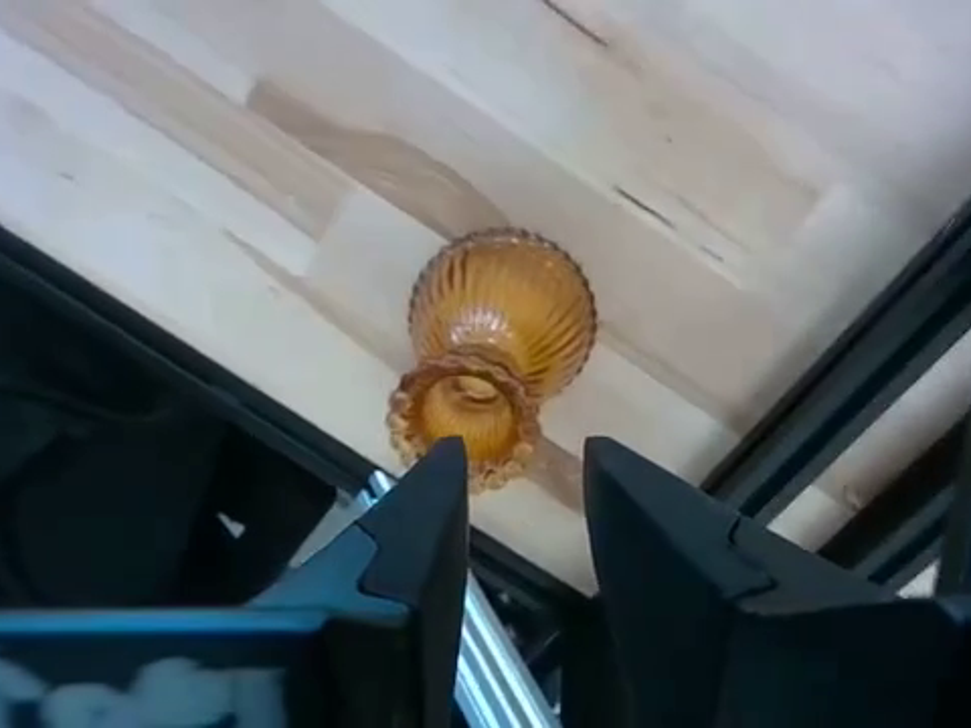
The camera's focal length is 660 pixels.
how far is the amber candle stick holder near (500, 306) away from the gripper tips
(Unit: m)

0.103 m

